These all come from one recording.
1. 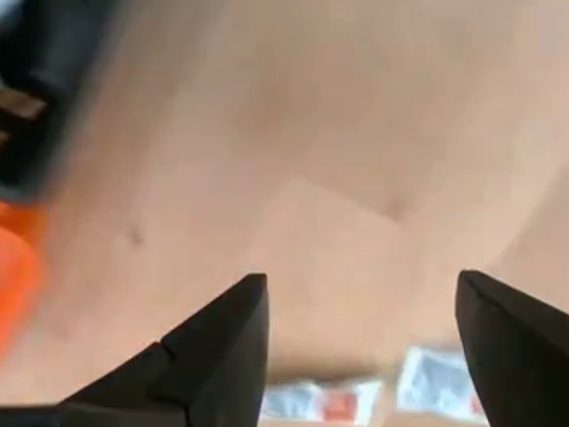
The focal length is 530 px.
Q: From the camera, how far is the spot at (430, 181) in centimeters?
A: Approx. 19.1 cm.
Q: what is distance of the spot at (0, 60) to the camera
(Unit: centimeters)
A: Approx. 16.0 cm.
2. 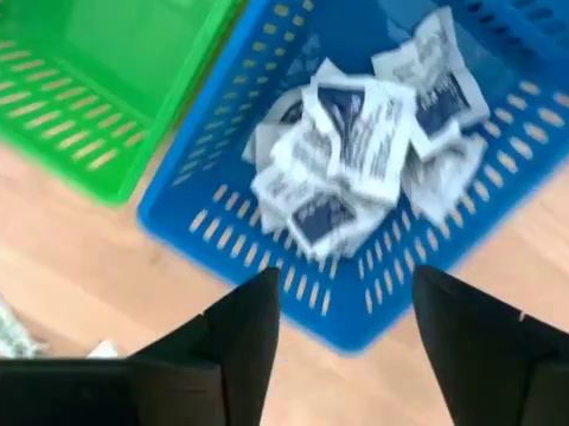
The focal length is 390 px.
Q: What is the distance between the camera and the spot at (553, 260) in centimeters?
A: Approx. 19.6 cm.
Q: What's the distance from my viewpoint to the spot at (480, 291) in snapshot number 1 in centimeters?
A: Approx. 9.1 cm.
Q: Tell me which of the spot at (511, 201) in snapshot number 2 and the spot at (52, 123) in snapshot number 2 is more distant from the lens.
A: The spot at (52, 123) in snapshot number 2.
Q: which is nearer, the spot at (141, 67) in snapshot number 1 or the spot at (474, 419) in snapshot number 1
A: The spot at (141, 67) in snapshot number 1.
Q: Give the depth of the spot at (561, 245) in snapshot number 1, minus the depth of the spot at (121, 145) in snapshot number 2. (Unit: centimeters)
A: 2.8 cm.
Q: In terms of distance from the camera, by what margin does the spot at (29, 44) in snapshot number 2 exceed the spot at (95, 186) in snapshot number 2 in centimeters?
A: Approx. 3.5 cm.
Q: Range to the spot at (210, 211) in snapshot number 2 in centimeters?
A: Approx. 17.9 cm.
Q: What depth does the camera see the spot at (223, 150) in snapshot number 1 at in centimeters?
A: Approx. 18.4 cm.
